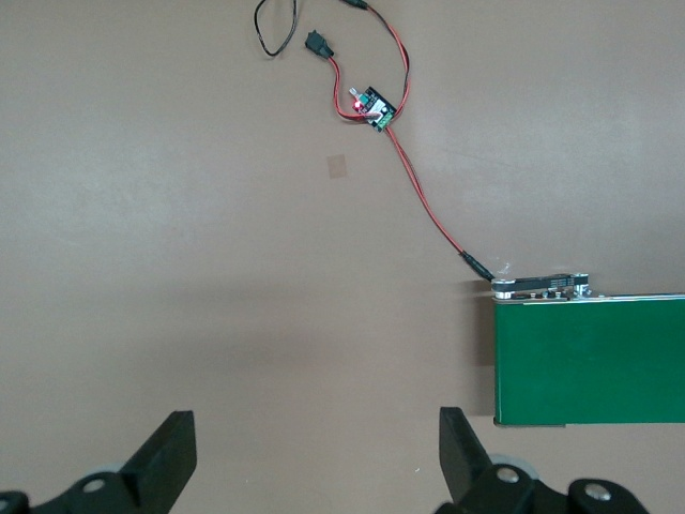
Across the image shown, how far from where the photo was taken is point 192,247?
576mm

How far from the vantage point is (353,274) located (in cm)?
56.3

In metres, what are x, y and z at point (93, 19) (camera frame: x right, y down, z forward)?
(-0.338, -0.324, 0.551)

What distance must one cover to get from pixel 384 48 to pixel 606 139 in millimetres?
304

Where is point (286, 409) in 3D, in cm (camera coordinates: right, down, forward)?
(-8.5, 21.1, 59.0)

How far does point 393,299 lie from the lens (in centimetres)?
56.3

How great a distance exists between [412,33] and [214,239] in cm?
37.5

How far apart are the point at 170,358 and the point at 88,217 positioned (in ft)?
0.757

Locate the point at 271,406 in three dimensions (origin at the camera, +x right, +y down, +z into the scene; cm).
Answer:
(-10.7, 20.7, 59.1)

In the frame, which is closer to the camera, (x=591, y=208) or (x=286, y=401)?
(x=591, y=208)

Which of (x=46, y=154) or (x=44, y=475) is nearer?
(x=46, y=154)

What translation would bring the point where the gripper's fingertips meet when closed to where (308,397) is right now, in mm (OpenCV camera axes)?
(-42, 130, 422)

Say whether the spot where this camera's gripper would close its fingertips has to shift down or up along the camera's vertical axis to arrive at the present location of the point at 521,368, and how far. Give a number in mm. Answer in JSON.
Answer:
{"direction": "down", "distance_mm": 66}

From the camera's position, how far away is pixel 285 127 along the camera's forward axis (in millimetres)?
549

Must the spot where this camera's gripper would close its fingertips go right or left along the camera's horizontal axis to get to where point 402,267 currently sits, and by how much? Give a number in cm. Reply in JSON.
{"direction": "right", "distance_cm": 8.7}

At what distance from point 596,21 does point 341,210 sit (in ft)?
1.283

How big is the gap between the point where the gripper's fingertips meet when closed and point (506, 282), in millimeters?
383

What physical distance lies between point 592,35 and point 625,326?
1.169ft

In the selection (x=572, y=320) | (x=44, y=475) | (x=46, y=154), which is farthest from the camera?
(x=44, y=475)

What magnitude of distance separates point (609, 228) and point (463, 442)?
520mm

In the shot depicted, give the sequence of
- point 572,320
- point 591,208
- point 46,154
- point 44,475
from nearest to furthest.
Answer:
point 572,320
point 591,208
point 46,154
point 44,475

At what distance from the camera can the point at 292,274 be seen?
1.868 ft

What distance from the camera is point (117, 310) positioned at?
59.4 centimetres

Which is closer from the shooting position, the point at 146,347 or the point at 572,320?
the point at 572,320

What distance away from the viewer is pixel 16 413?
24.52 inches

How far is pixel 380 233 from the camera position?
55.5 centimetres

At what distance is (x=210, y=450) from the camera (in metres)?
0.606
